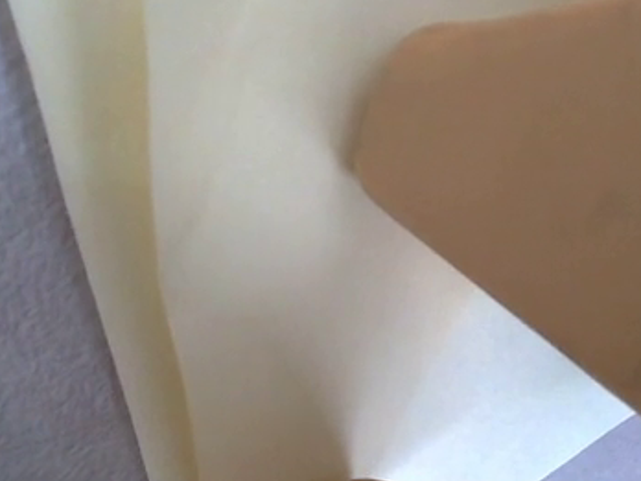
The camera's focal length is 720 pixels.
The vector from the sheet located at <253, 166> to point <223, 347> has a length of 2.0 centimetres.
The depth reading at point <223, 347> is 7.8 centimetres.
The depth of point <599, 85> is 5.5 centimetres.
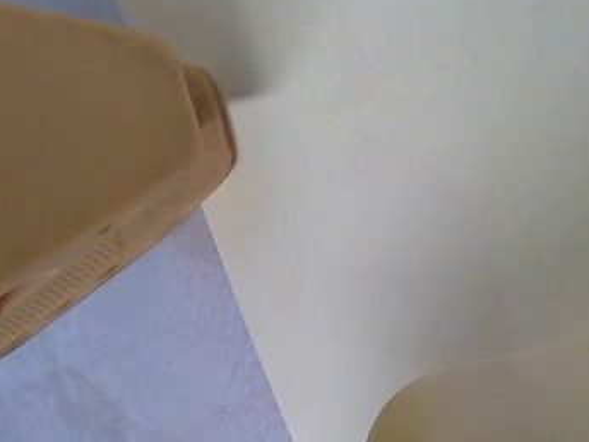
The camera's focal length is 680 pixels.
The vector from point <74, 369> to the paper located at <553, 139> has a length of 17.8 centimetres.
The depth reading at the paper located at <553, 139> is 5.6 centimetres.
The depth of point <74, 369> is 20.4 centimetres.
